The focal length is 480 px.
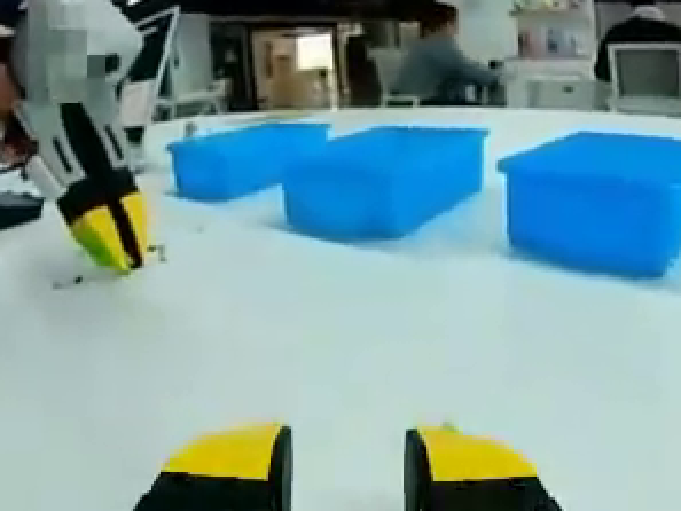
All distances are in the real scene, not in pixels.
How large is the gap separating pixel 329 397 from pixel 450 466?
0.094m

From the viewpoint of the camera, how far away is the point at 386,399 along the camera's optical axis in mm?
177

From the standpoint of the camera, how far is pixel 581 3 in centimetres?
316.4

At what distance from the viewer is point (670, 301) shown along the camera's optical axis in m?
0.206

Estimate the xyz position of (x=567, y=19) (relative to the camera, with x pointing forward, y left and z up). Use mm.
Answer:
(3267, -1851, 1867)

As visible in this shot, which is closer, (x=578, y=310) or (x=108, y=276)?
(x=578, y=310)

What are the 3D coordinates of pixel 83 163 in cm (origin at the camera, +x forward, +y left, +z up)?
(29.1, 17.4, 5.8)

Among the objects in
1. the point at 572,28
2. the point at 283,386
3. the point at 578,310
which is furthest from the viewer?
the point at 572,28

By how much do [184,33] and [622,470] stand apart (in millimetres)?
5016

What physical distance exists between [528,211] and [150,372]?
0.227 metres

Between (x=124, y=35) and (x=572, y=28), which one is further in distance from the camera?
(x=572, y=28)

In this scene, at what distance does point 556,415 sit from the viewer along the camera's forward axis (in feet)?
0.502

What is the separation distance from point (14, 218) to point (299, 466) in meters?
0.477

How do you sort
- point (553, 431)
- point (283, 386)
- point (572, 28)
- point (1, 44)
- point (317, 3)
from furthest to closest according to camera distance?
point (317, 3), point (572, 28), point (1, 44), point (283, 386), point (553, 431)

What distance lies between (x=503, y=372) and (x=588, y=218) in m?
0.120

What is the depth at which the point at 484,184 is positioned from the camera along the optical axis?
1.478 feet

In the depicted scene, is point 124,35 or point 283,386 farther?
point 124,35

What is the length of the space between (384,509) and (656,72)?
266.1cm

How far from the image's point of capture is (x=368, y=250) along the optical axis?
0.319m

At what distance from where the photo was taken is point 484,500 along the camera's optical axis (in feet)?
0.258

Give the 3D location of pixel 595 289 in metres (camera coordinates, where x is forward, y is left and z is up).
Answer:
(0.232, -0.134, -0.021)

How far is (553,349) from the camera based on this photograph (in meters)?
0.190

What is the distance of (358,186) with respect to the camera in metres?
0.328
